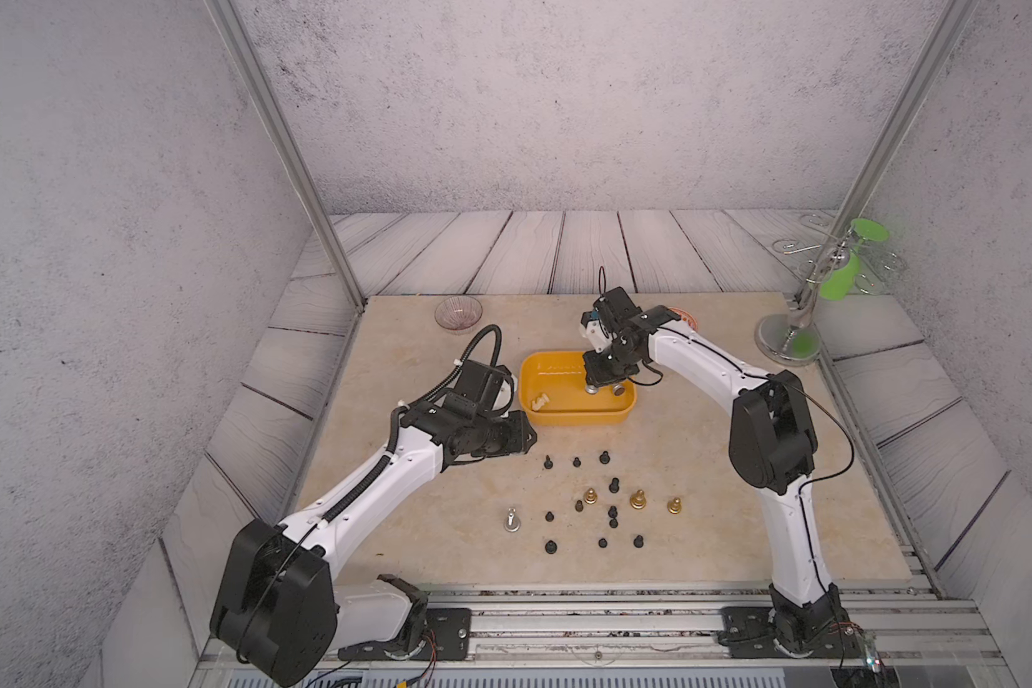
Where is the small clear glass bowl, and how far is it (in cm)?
(457, 314), 118.3 cm
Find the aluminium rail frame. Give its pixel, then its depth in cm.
(899, 635), 75.7 cm
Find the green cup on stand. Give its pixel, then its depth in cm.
(835, 286), 101.4 cm
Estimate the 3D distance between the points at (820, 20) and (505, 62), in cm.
54.1
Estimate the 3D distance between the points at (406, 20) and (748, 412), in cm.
82.1
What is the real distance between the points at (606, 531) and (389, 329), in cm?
70.9
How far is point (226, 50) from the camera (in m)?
0.792
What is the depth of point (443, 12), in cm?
78.8
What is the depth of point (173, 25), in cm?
67.6
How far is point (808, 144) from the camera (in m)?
0.958
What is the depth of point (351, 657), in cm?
72.4
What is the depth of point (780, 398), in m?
0.605
